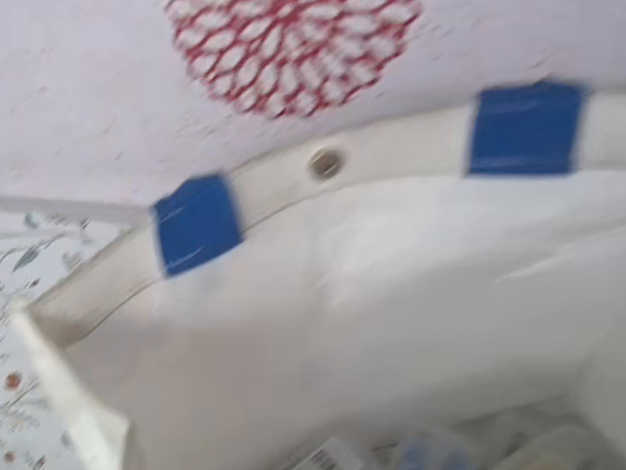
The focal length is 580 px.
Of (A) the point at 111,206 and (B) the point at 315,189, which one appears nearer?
(B) the point at 315,189

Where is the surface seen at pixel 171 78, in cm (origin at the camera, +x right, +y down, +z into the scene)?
(-11.8, -12.3, 49.9)

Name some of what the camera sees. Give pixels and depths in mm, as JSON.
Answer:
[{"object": "canvas bag", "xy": [445, 296], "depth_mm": 350}]

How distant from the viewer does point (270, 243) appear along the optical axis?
28.8cm

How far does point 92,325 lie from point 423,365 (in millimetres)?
223

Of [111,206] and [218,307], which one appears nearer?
[218,307]

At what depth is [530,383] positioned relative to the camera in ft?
1.40

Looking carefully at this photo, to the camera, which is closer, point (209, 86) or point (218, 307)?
point (218, 307)

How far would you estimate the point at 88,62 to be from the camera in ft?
1.60

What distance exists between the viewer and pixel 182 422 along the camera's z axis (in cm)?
32.5

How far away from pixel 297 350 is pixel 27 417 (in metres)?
0.23

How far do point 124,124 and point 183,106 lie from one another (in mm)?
61

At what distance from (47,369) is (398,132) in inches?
6.92

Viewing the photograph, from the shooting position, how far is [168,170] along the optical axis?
564 millimetres

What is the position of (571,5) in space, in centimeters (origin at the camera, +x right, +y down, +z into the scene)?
(14.2, -12.5, 45.9)

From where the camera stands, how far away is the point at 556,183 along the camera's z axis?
11.83 inches

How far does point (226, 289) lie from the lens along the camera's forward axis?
0.28 metres

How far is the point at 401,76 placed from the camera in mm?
494
